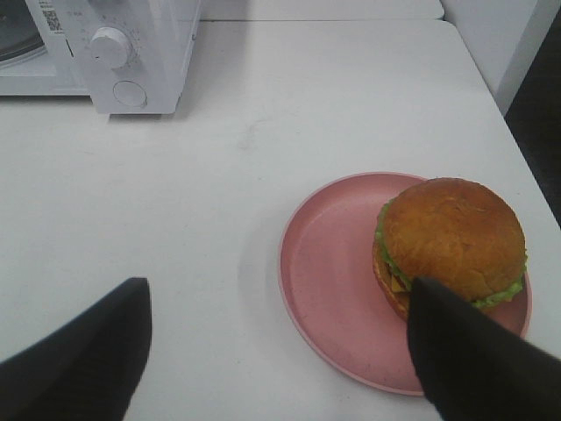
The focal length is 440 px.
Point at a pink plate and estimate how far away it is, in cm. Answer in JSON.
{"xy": [339, 310], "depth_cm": 36.3}
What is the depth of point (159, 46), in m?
0.451
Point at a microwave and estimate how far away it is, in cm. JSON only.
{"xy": [116, 52], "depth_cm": 43.6}
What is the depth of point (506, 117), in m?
0.641
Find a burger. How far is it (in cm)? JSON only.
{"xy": [449, 231], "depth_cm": 30.0}
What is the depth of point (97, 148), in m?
0.503
